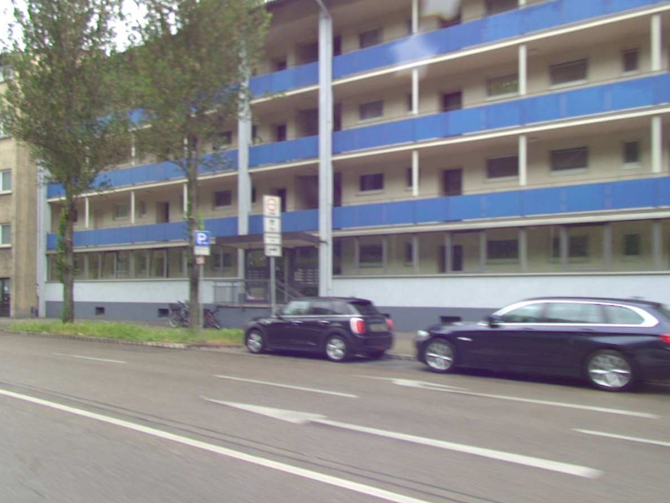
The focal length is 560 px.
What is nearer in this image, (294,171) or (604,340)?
(604,340)

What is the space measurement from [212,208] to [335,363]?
14.6 meters

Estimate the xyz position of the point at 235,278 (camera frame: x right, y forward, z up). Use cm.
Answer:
(-425, 2406, -115)

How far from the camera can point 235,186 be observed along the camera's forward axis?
2435 cm

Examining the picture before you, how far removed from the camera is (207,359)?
1286cm

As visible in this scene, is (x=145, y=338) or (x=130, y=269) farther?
(x=130, y=269)

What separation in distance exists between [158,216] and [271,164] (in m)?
8.24

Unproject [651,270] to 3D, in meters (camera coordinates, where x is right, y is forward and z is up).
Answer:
(8.92, 15.95, -0.52)

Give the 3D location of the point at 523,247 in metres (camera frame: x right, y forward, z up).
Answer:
(5.51, 16.52, 0.12)

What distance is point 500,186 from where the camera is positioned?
18302mm

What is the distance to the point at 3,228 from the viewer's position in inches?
1134

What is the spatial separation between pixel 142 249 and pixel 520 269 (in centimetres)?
1629

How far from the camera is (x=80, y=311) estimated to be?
2737 cm

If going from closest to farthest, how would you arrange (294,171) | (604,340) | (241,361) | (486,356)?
(604,340), (486,356), (241,361), (294,171)

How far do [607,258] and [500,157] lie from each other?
15.8 feet

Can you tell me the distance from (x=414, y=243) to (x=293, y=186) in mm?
6478

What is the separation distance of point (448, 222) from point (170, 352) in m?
10.3

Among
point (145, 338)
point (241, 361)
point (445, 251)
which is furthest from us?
point (445, 251)

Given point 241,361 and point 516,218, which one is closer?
point 241,361

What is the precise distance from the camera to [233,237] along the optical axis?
22482 mm

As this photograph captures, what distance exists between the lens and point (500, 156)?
1847 cm

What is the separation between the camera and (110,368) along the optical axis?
426 inches

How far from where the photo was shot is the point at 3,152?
28951 millimetres
